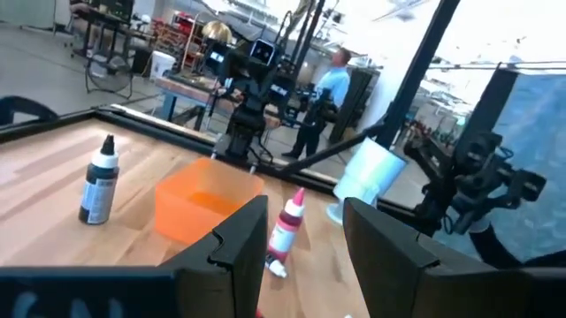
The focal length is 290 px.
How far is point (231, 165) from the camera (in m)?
0.754
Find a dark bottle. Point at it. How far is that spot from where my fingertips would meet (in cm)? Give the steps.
Where the fingertips would meet: pixel (311, 211), depth ≈ 11.0 cm
Dark bottle: pixel (100, 180), depth ≈ 35.2 cm
Ahead = object depth - fingertip depth = 35.2 - 11.0 = 24.2 cm
Right of the fingertips ≈ -23.9 cm
Down from the fingertips ≈ 0.5 cm
Total distance = sqrt(ahead^2 + right^2 + down^2) = sqrt(24.2^2 + (-23.9)^2 + 0.5^2) = 34.0 cm
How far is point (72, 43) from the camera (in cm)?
464.8
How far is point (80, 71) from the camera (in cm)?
418.1
